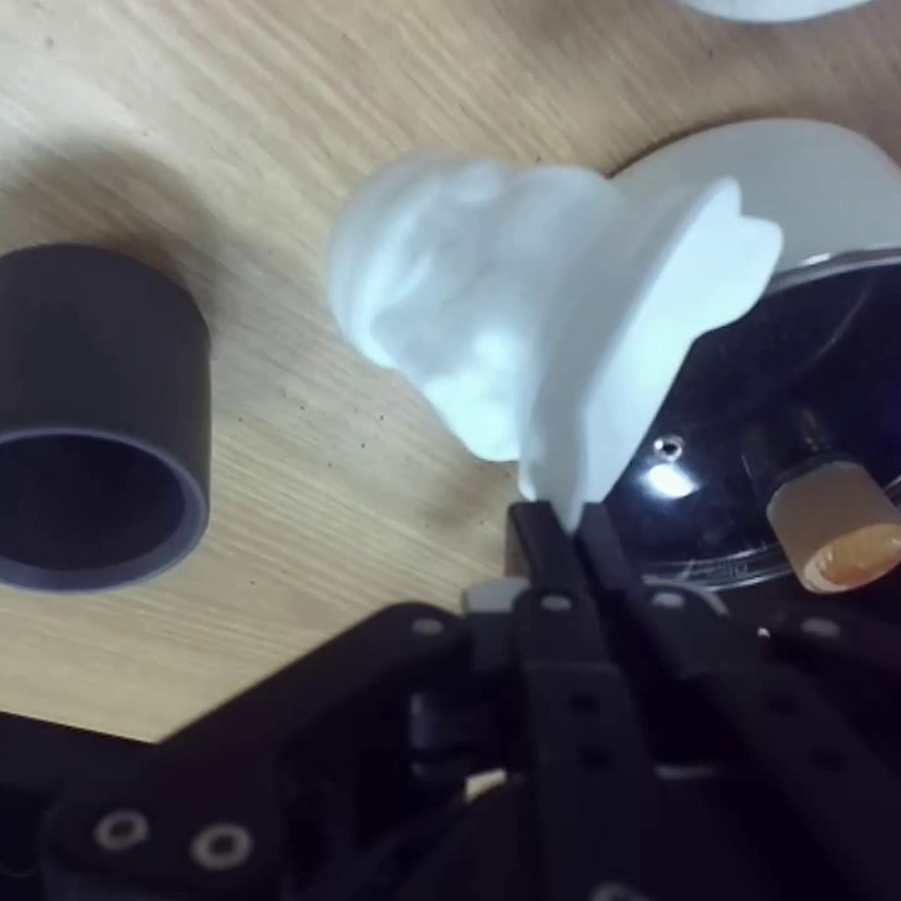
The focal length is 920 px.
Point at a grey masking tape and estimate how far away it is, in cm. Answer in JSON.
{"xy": [75, 338], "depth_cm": 28.1}
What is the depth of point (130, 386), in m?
0.278
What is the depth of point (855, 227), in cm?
26.8
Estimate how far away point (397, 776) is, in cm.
12.4
